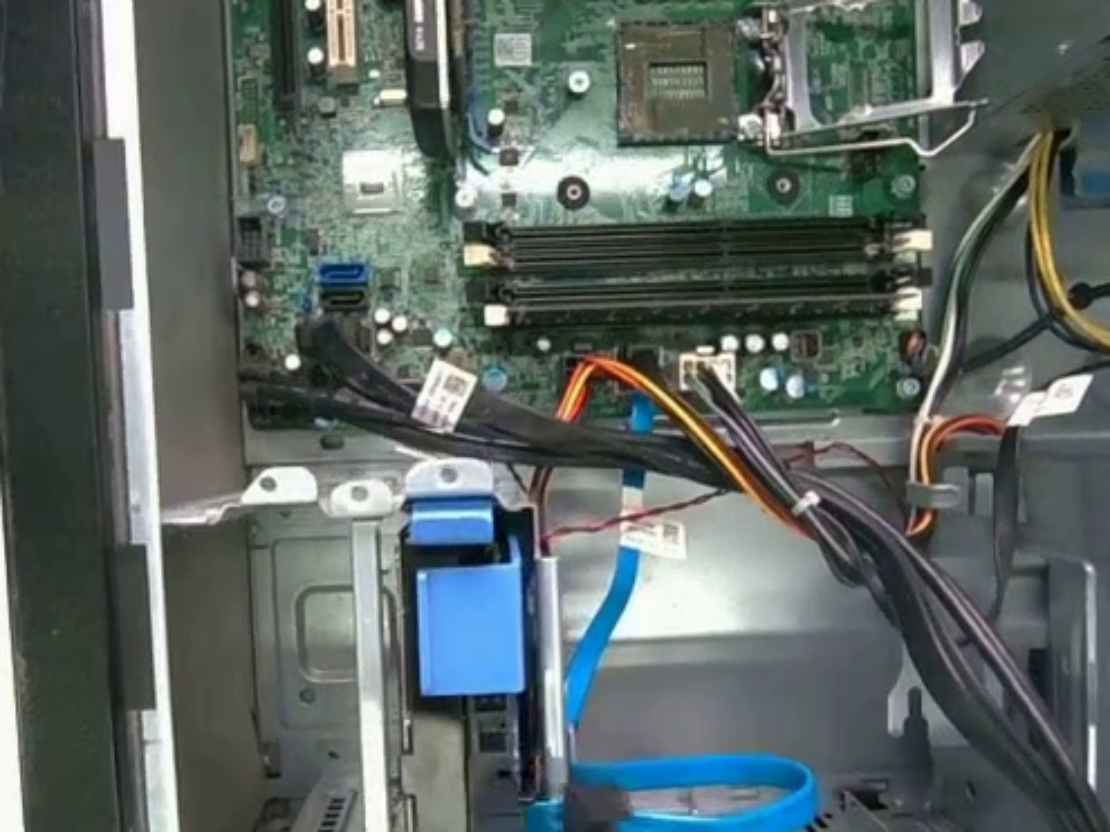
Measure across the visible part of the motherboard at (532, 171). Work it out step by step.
Actual span ≈ 24.5 cm
Edges: (238, 171), (918, 171)
Span in the image = 918 − 238 = 680 px
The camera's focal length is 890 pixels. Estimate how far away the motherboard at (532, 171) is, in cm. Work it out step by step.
Depth = focal length × actual span / span in the image = 890 × 24.5 / 680 = 32.1 cm
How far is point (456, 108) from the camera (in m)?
0.28
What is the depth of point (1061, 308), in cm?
29.0
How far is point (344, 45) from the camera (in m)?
0.30
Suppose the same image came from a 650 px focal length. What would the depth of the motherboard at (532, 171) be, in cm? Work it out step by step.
Depth = focal length × actual span / span in the image = 650 × 24.5 / 680 = 23.4 cm
